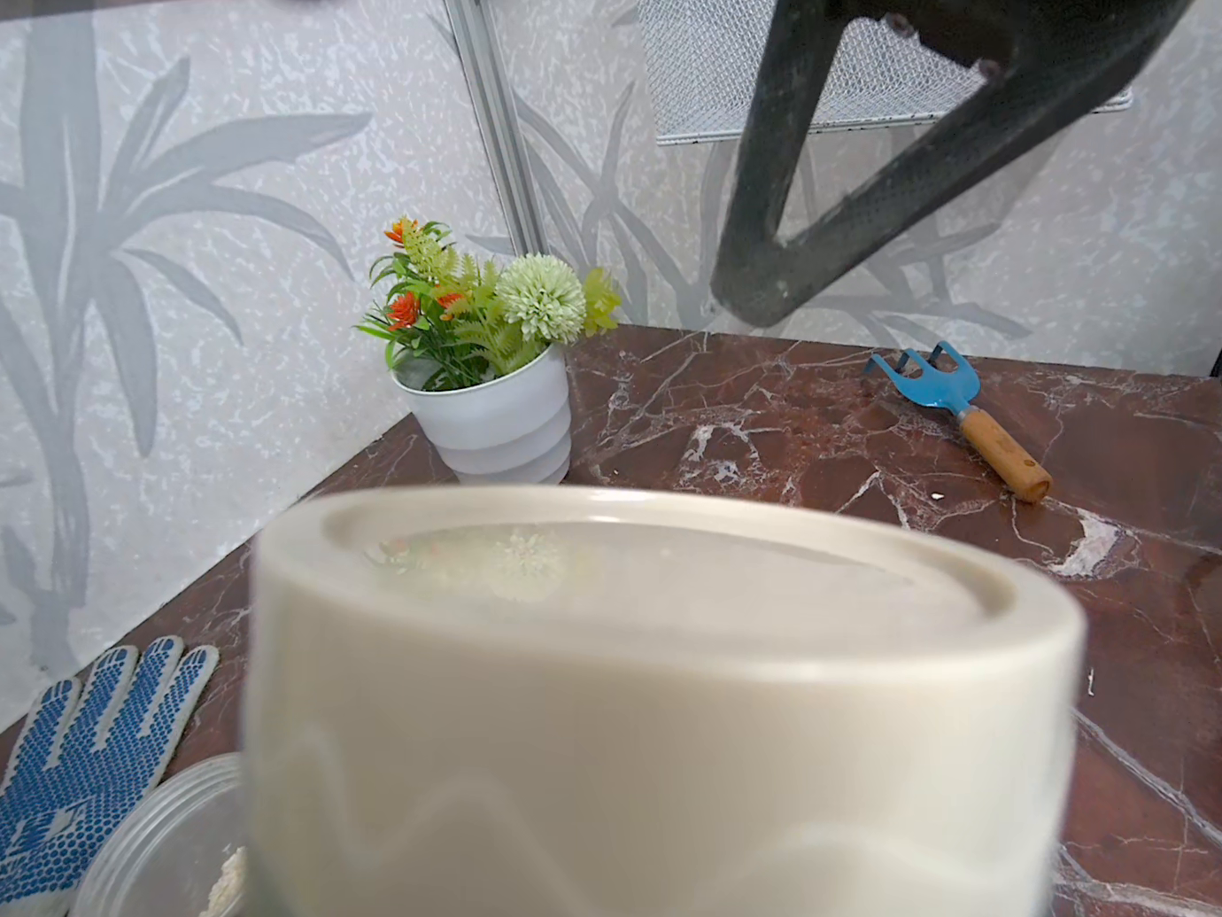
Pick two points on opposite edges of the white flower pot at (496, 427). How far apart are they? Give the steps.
Actual span ≈ 10.8 cm
Edges: (427, 438), (569, 411)
Apparent span = sqrt((569 - 427)^2 + (438 - 411)^2) = 145 px
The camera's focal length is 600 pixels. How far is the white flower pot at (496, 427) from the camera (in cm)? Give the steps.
Distance = focal length * actual span / apparent span = 600 * 10.8 / 145 = 44.7 cm
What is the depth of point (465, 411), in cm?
42.0
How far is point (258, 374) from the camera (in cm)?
54.4
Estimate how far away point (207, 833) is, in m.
0.22
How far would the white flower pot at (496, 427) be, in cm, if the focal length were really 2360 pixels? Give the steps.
Distance = focal length * actual span / apparent span = 2360 * 10.8 / 145 = 175.8 cm
